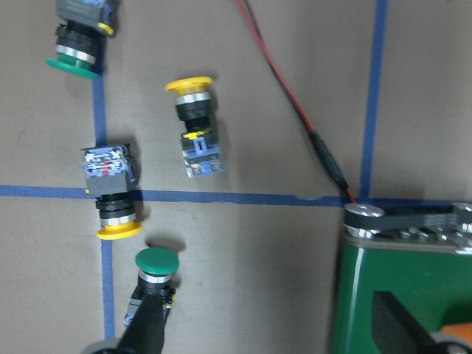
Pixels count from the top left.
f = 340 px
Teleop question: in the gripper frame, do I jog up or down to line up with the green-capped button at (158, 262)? Down
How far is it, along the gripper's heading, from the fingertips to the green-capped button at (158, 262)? ~13.5 cm
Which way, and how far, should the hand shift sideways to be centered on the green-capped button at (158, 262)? Left 8.3 cm
